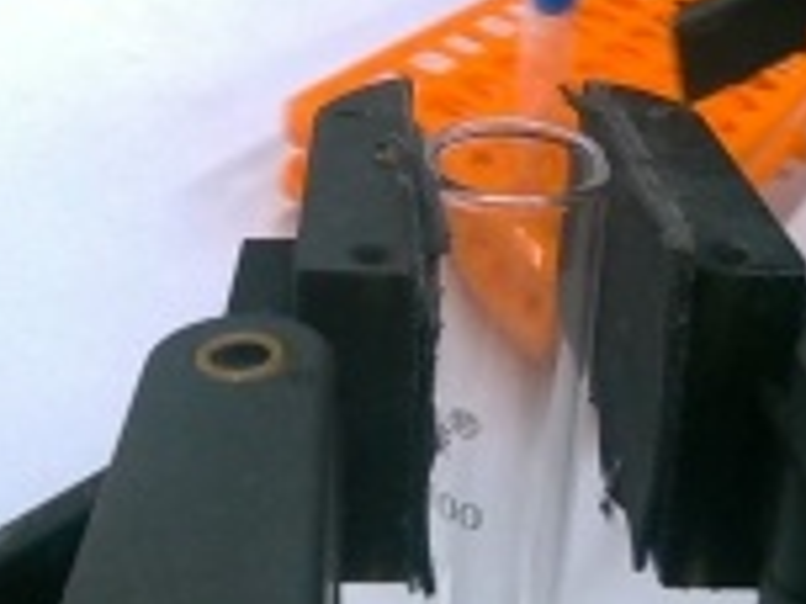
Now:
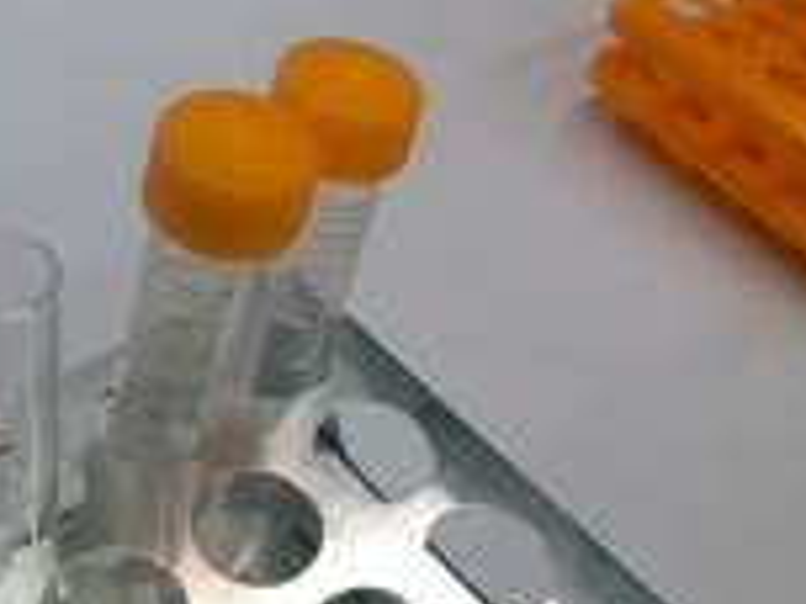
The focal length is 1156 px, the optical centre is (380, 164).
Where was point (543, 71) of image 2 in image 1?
[246, 187]
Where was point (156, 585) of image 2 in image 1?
out of view
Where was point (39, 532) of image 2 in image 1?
out of view
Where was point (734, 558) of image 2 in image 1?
out of view
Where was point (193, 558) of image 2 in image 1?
out of view
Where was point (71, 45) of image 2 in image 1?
out of view
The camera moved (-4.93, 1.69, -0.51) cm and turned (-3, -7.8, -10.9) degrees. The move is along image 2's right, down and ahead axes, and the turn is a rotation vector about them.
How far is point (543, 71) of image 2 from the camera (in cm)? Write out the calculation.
Same point in image 1: (246, 187)
Lens distortion: small
With the camera's turn undone = (246, 187) rotated by (3, 7.8, 10.9) degrees = (407, 116)
Shift in x = 407 − 543 = -136 px
Pixels from centre = 407 − 380 = 27 px
Depth = (focal length × move right − pixels from centre × move ahead) / shift = (1156 × (-4.93) − 27 × (-0.51)) / (-136) = (-5699.08 − (-13.77)) / (-136) = -5685.31 / (-136) = 41.8 cm
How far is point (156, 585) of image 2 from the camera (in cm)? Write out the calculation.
Same point in image 1: out of view, so can't triangulate
Depth ≈ 15.1 cm
